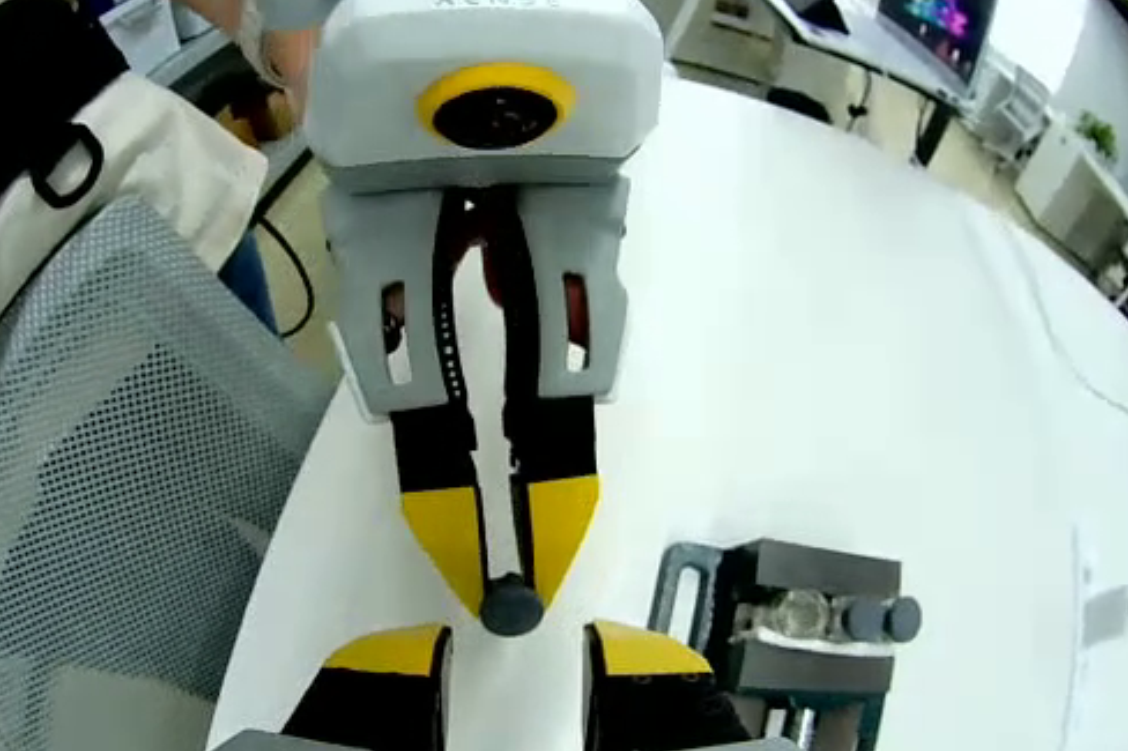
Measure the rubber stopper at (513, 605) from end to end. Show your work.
Real span: about 1.7 cm
Edge pixels: (481, 605), (542, 605)
Span in the image = 542 - 481 = 61 px
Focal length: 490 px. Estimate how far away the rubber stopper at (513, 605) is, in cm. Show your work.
Depth = focal length * real span / span in the image = 490 * 1.7 / 61 = 13.7 cm
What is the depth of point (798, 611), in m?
0.150
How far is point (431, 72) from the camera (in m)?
0.069
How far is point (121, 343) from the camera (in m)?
0.172
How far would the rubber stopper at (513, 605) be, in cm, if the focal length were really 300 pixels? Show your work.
Depth = focal length * real span / span in the image = 300 * 1.7 / 61 = 8.4 cm
